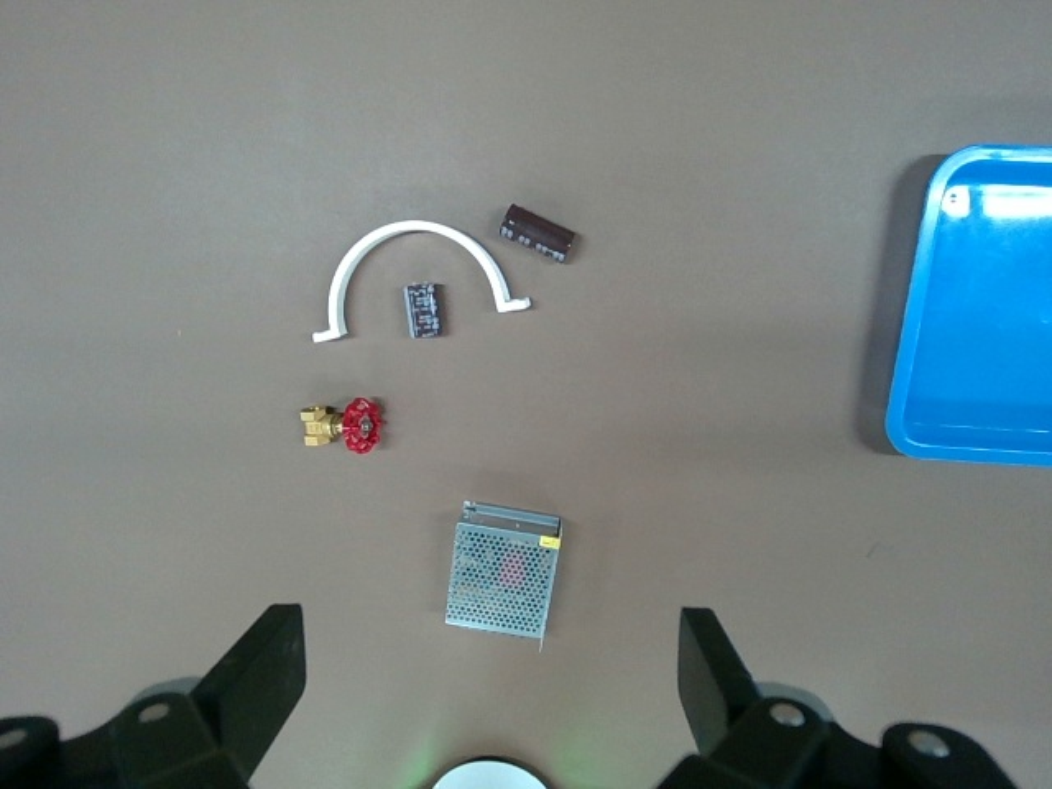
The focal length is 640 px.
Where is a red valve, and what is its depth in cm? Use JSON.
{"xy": [364, 419], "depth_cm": 59.1}
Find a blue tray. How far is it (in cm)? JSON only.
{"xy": [973, 365], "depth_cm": 56.9}
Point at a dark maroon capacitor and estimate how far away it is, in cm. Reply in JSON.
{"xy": [523, 229], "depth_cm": 54.7}
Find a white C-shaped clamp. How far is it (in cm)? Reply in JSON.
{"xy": [337, 291], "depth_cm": 57.3}
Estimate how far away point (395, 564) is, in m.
0.654
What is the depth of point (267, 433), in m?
0.630
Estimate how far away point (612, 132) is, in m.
0.548
